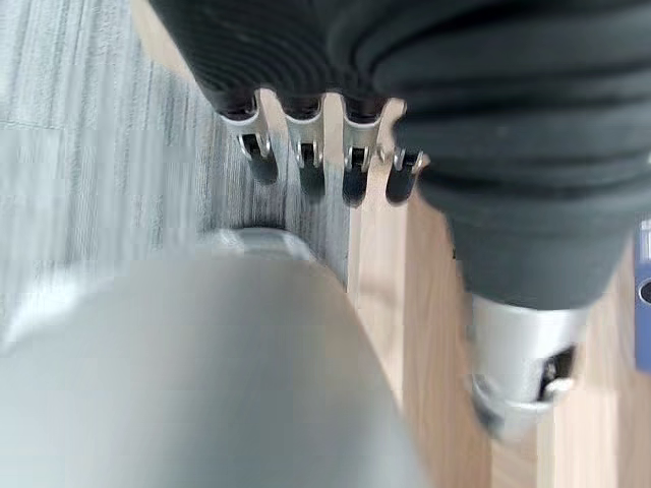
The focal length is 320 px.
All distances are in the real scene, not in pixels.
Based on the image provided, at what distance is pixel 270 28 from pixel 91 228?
614mm

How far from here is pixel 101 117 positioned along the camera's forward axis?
1.784 ft

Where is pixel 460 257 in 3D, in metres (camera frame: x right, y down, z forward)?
(0.030, -0.001, 0.073)

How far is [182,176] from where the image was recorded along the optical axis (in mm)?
586

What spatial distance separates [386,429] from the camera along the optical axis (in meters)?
0.145

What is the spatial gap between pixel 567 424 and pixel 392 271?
40.3cm

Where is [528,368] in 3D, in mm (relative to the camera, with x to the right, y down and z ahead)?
(43, 24, 70)

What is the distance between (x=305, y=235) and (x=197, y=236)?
20.8 centimetres

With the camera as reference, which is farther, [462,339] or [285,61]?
[462,339]

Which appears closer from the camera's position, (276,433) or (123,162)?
(276,433)

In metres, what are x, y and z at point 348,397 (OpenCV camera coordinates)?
(0.008, 0.062, 0.146)

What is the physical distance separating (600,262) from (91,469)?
0.486ft

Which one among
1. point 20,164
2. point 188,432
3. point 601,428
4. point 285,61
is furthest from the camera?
point 20,164

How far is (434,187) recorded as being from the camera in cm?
6.5

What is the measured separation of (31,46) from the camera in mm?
510

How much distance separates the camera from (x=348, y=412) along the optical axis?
139mm

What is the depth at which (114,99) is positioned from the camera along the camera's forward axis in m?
0.551

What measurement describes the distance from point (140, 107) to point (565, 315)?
0.694 m

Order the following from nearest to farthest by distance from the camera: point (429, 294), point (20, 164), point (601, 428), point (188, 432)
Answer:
point (188, 432) → point (601, 428) → point (20, 164) → point (429, 294)

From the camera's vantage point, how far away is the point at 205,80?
3.46 inches

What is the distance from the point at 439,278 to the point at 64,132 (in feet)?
2.453

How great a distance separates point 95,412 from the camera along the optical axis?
11.8 centimetres
